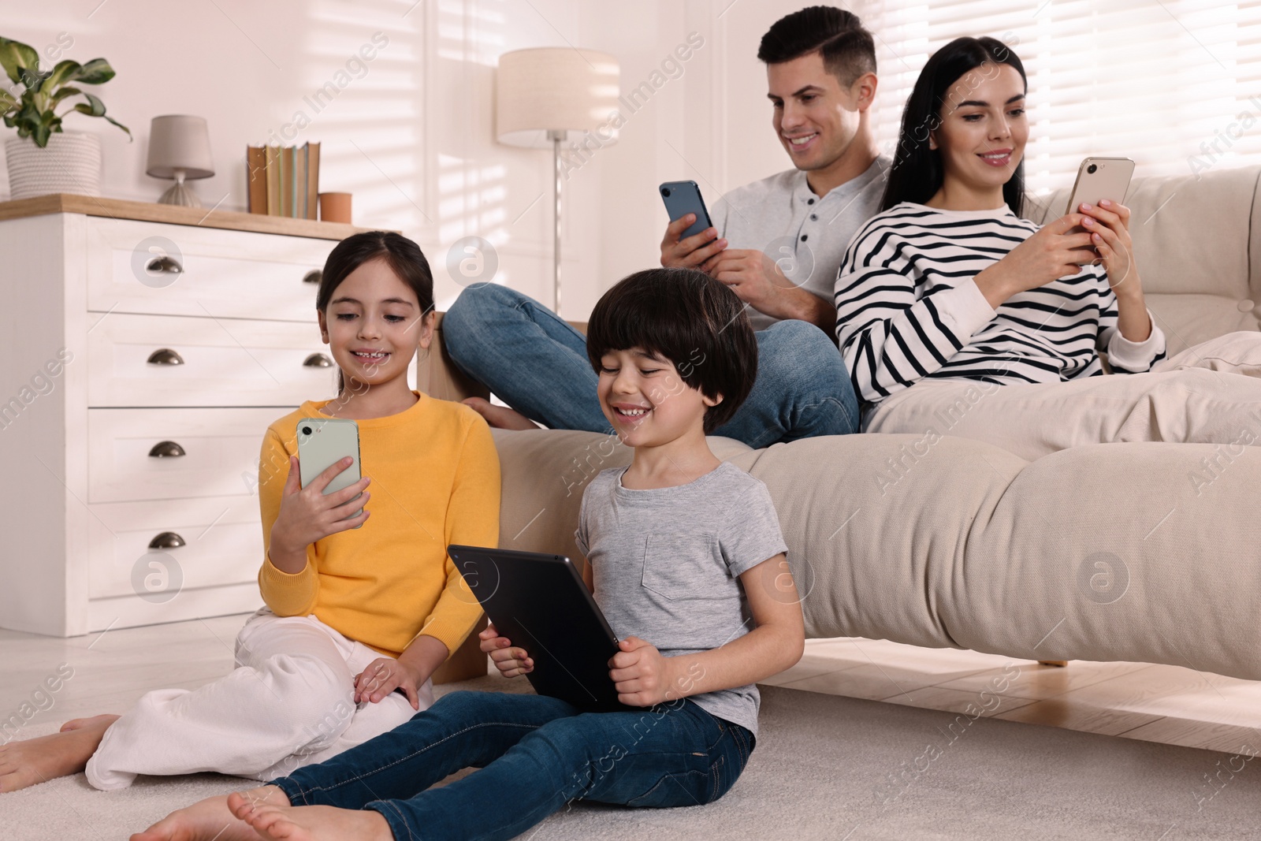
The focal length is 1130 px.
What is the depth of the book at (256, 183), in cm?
279.5
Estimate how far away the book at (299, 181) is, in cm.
277.5
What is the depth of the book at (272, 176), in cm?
276.0
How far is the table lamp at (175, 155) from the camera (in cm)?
261.7
